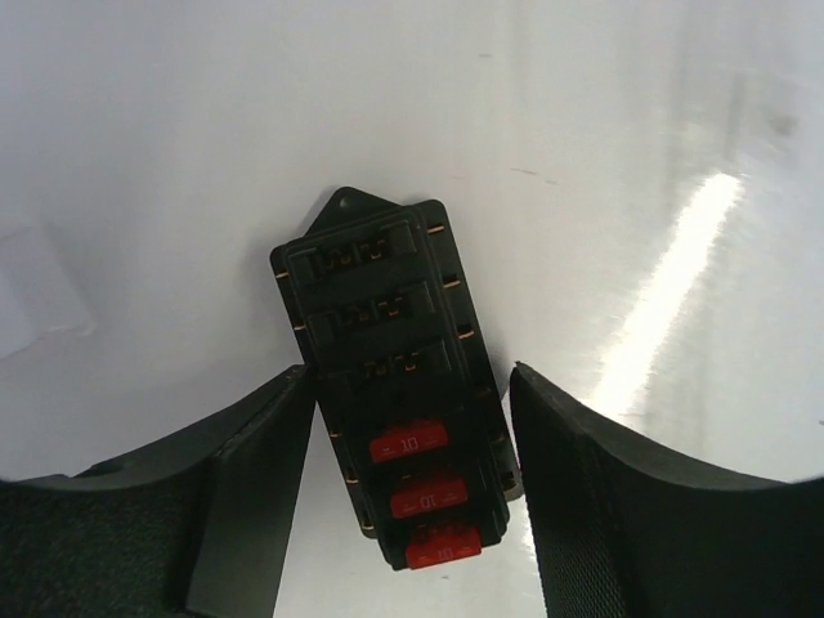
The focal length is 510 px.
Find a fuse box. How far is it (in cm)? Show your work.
Location: (393, 388)
Edge pixels: (343, 188), (456, 559)
Span in the image = sqrt((456 - 343)^2 + (559 - 188)^2) = 388 px
True span ≈ 10.8 cm
Distance from the camera = focal length * true span / span in the image = 510 * 10.8 / 388 = 14.2 cm
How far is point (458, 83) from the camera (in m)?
0.14
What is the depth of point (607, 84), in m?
0.14
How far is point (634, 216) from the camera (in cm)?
14.9
